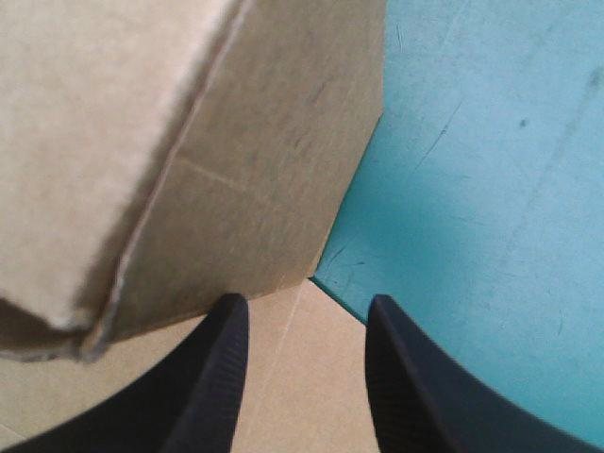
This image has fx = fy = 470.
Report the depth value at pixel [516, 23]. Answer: 0.226 metres
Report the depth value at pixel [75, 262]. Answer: 0.066 metres
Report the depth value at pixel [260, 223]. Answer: 0.113 metres
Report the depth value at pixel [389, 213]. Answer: 0.247 metres
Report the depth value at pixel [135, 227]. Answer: 0.065 metres
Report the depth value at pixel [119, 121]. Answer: 0.065 metres
